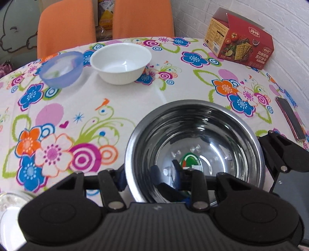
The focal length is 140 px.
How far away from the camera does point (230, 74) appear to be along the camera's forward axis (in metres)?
0.34

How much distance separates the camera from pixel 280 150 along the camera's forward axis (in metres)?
0.11

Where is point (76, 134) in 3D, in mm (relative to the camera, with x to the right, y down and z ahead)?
(-124, 8, 189)

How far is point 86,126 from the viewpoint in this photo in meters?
0.20

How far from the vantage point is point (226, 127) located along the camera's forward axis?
16.1 cm

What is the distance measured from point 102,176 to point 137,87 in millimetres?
198

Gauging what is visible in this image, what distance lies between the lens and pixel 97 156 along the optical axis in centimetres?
17.8

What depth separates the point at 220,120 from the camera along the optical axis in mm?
163

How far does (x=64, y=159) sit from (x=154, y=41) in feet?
1.30

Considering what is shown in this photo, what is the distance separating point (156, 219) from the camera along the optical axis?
0.170ft

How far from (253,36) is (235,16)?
0.08m

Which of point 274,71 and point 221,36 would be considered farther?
point 274,71

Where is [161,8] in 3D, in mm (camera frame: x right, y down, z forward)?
(12, -710, 631)

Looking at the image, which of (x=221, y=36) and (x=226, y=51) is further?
(x=226, y=51)

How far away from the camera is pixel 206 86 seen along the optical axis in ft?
0.96

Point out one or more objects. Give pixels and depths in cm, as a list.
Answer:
- steel bowl (195, 152): 17.4 cm
- white bowl (121, 63): 28.0 cm

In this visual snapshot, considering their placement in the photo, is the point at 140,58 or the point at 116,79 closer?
the point at 116,79

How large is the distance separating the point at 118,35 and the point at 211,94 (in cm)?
67.2
